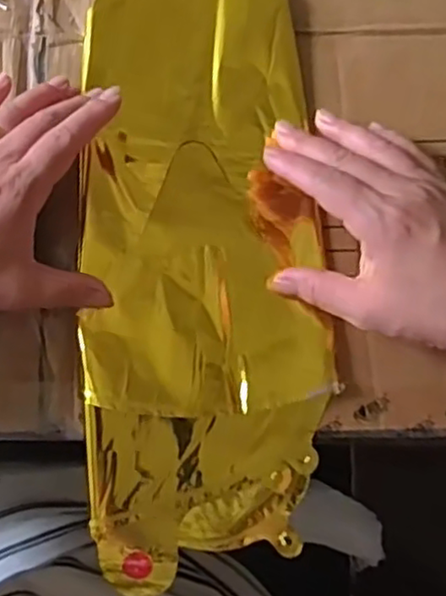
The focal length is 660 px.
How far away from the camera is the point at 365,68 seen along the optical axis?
16.73 inches

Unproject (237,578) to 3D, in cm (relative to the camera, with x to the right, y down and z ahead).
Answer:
(0.6, 19.7, 50.8)

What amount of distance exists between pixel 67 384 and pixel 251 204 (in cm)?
15.4

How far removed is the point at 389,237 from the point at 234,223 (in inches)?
3.76

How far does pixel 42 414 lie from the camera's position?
374 mm

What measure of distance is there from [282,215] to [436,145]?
106 mm

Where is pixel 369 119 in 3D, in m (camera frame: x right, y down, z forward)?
(0.089, -0.114, 0.420)

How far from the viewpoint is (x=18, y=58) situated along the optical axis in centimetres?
39.4

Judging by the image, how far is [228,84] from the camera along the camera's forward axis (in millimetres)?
409

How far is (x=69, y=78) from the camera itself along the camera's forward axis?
39.2 centimetres

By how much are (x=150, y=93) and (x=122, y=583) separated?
284 mm

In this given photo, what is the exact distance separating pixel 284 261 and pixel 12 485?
290 millimetres

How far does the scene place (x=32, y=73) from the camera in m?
0.40

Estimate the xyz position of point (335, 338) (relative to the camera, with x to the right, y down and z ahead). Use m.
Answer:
(0.062, 0.021, 0.401)

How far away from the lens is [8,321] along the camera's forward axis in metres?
0.37

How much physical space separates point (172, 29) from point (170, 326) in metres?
0.19

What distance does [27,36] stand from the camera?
399 millimetres

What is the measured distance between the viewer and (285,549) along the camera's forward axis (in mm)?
389
